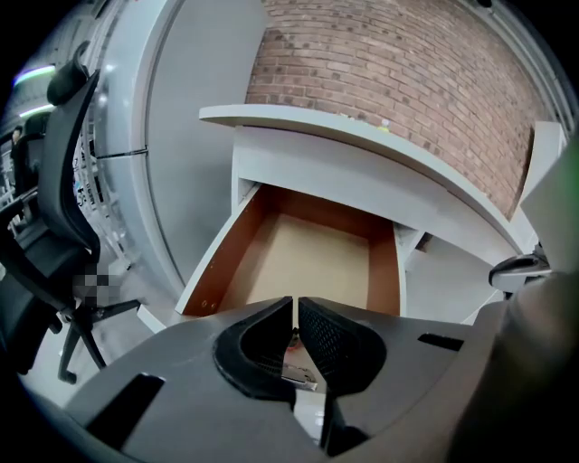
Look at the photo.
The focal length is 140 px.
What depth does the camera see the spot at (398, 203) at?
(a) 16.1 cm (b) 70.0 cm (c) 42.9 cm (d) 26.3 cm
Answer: (a)
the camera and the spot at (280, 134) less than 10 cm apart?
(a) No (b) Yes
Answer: (a)
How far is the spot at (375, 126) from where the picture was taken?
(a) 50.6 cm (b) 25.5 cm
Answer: (a)
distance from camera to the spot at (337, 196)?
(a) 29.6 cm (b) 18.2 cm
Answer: (b)
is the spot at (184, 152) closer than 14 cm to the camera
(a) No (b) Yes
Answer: (a)
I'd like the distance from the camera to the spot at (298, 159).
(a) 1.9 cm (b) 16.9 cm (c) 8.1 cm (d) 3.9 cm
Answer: (b)
